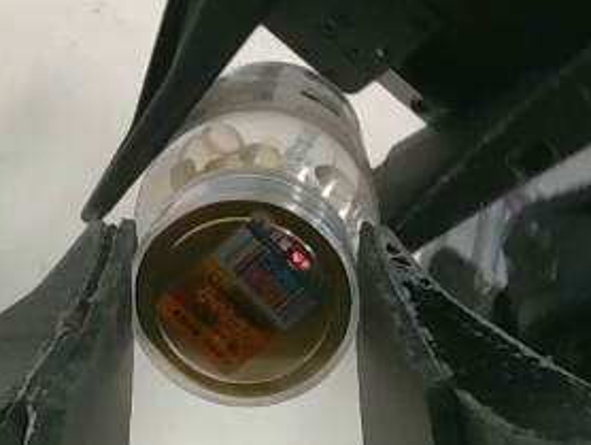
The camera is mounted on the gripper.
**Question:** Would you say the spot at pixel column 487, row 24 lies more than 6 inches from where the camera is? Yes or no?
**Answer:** Yes.

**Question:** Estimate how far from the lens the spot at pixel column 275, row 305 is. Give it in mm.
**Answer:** 141 millimetres.

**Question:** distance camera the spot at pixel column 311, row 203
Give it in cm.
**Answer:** 14.0 centimetres.

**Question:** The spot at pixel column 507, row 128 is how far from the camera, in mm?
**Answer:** 180 millimetres.

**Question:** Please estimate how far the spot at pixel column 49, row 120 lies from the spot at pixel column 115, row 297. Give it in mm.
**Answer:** 348 millimetres.

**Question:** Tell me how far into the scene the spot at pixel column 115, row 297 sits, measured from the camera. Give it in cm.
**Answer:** 10.9 centimetres.

